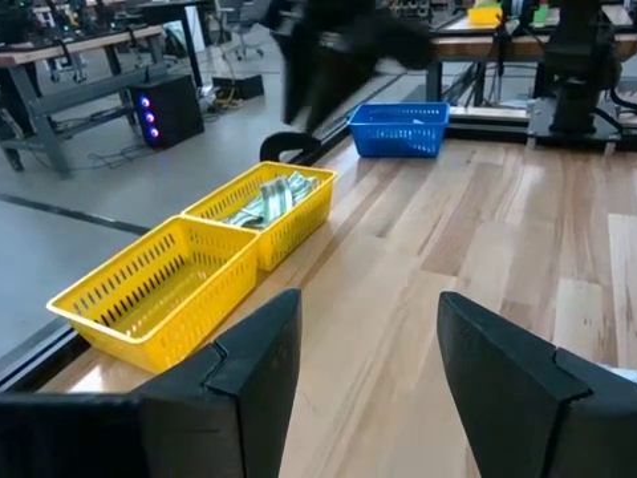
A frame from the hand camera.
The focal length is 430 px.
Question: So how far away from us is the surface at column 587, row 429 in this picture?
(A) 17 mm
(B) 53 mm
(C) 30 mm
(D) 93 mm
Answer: (B)

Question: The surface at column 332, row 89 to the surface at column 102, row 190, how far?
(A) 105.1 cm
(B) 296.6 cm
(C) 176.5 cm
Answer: (B)

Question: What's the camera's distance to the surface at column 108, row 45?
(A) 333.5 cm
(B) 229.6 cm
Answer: (A)

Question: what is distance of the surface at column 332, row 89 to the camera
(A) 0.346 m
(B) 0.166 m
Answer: (A)

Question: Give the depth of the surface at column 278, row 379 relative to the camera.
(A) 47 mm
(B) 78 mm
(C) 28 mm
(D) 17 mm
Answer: (B)

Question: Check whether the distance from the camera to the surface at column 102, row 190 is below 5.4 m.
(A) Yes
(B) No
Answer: (A)

